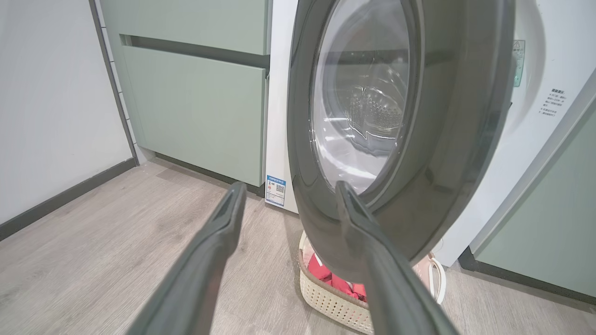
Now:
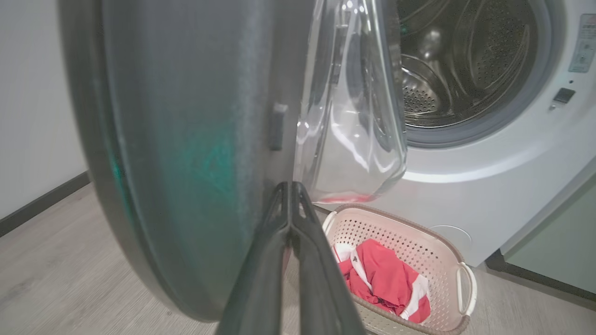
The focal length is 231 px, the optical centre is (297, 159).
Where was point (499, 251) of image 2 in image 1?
[469, 249]
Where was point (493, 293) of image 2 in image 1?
[468, 291]
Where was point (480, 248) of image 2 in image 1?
[451, 247]
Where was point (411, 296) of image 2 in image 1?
hidden
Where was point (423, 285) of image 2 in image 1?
hidden
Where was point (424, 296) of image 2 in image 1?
hidden
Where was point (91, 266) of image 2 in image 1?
[78, 277]
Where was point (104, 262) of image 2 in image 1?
[91, 272]
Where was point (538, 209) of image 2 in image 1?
[496, 207]
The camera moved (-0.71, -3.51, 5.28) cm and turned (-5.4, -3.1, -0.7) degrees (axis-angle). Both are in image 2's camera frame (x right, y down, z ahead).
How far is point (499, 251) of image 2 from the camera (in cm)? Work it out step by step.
In image 1: (469, 249)
Lens distortion: too large to triangulate
Estimated depth ≈ 58.7 cm
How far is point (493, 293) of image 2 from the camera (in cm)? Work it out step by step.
In image 1: (468, 291)
Lens distortion: too large to triangulate
Estimated depth ≈ 58.1 cm
